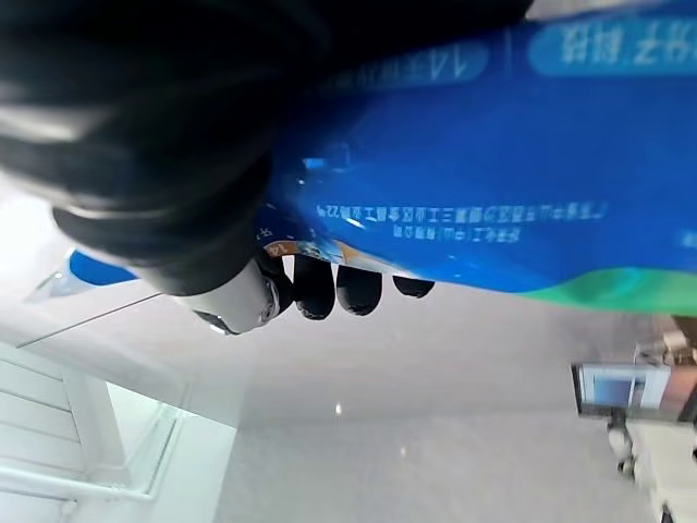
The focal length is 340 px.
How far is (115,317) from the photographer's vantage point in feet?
2.623

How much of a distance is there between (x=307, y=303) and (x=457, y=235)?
85 mm

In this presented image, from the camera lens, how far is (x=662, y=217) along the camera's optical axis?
66mm

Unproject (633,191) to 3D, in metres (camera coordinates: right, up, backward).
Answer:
(0.058, 0.017, -0.066)

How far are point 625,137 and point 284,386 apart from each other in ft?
3.333

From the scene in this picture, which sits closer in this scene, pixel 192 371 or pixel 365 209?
pixel 365 209

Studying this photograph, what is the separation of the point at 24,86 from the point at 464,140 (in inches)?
3.08

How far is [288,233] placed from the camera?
11.4 cm

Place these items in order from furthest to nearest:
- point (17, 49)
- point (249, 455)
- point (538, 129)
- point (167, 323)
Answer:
point (249, 455)
point (167, 323)
point (538, 129)
point (17, 49)

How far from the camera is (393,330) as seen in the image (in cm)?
74.7

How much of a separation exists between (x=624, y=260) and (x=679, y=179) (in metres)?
0.018

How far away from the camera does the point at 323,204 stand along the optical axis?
0.098 metres

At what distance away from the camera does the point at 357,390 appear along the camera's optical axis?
3.217ft

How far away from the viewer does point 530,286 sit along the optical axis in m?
0.084

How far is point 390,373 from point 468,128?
868mm

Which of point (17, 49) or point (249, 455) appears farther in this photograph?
point (249, 455)

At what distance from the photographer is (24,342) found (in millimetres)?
963

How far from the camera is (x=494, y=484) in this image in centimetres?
92.3

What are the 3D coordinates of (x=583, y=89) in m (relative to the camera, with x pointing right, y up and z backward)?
(0.045, 0.034, -0.062)

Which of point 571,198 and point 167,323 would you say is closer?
point 571,198

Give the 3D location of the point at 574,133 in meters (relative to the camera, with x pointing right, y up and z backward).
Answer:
(0.046, 0.028, -0.066)

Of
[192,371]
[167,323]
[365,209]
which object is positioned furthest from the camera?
[192,371]
